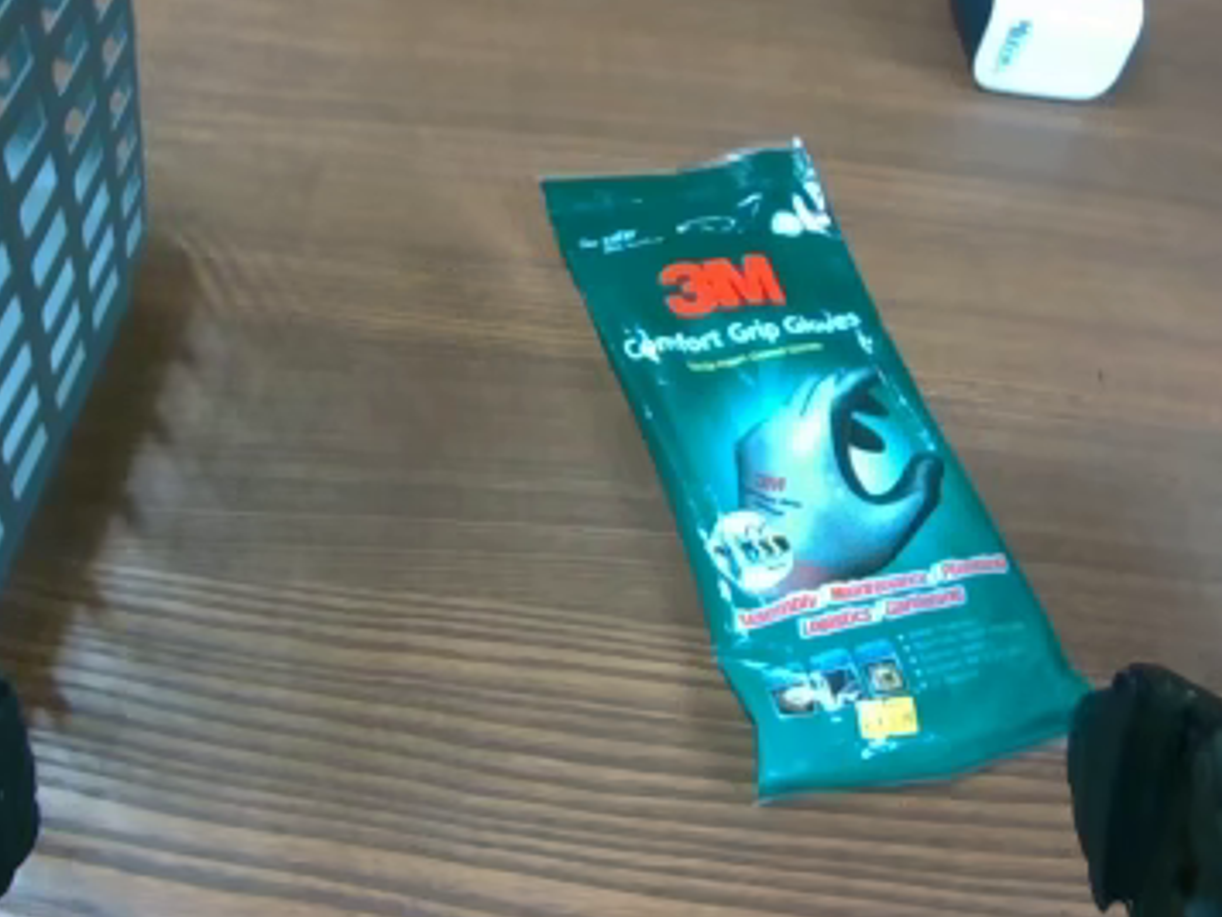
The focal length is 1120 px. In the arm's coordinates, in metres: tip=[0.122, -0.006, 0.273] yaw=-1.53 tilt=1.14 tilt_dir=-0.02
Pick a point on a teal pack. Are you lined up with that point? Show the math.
Teal pack: at (890, 654)
Where the gripper would land, going straight down: below the image
Error right in the image ≈ 0.149 m
Error up in the image ≈ 0.124 m
Image right, in the arm's axes = (cos(yaw), sin(yaw)) = (cos(-1.53), sin(-1.53)) = (0.041, -0.999)
Image up, in the arm's axes = (-sin(yaw), cos(yaw)) = (0.999, 0.041)
Move = error right × image right + error up × image up = 0.149 × (0.041, -0.999) + 0.124 × (0.999, 0.041) = (0.130, -0.144) m
Target = tip + move = (0.122, -0.006) + (0.130, -0.144) = (0.252, -0.150) m
Length of the move = √(0.130² + (-0.144)²) = 0.194 m
Lined up (within 0.02 m)? 0.194 ≥ 0.02, so no
